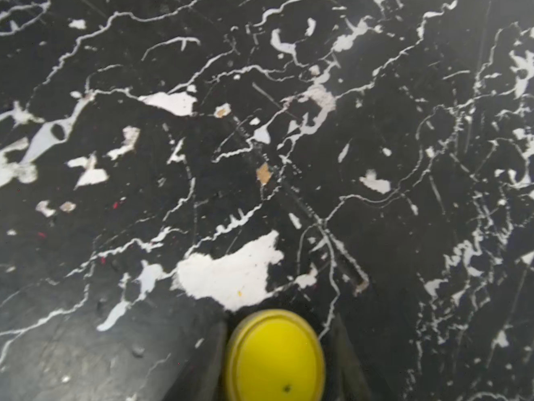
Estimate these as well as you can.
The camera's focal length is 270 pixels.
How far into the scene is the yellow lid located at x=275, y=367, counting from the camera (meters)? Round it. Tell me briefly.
Close to 0.08 meters.
